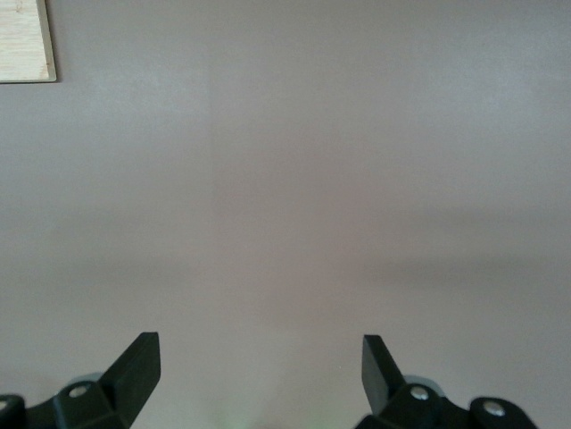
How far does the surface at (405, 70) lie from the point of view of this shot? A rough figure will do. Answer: 48 centimetres
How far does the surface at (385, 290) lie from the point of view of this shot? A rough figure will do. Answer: 56 centimetres
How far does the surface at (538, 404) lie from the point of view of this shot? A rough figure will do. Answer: 59 centimetres
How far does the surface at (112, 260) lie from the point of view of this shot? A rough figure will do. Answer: 58 centimetres
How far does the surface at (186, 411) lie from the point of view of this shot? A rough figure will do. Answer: 64 centimetres
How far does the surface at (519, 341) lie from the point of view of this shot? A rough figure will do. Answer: 56 centimetres
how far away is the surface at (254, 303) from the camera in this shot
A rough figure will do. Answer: 58 centimetres
